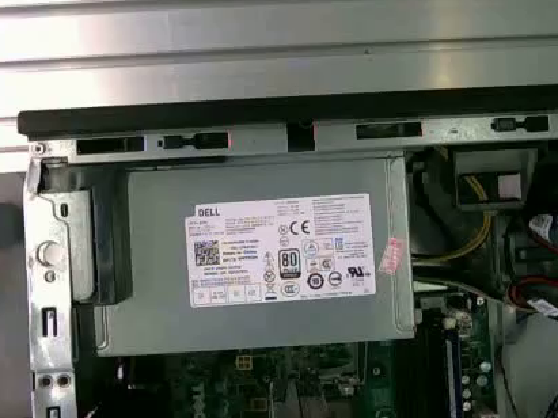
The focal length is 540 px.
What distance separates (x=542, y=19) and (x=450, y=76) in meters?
0.081

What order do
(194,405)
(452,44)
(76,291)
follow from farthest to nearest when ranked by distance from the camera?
(452,44) → (194,405) → (76,291)

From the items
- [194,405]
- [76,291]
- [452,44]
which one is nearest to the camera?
[76,291]

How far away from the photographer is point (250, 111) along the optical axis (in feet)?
0.689

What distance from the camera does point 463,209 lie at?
9.04 inches

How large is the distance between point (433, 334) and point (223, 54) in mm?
239

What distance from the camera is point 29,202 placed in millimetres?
205

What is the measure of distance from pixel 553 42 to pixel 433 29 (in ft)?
0.291

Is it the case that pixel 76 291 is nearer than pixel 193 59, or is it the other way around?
pixel 76 291

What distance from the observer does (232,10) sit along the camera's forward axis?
378mm

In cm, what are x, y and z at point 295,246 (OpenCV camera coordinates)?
(0.7, 1.5, 22.3)

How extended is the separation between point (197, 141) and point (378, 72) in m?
0.213

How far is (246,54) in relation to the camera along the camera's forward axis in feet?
1.241

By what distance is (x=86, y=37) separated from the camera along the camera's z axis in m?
0.373

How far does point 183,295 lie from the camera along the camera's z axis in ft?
0.724

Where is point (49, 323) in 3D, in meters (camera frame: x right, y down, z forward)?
(-0.088, 0.044, 0.205)

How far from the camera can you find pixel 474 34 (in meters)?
0.386

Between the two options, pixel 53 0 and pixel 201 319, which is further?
pixel 53 0

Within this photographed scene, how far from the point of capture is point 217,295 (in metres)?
0.221

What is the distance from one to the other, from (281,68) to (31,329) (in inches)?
9.74

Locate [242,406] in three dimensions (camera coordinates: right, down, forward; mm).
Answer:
(-25, 132, 362)
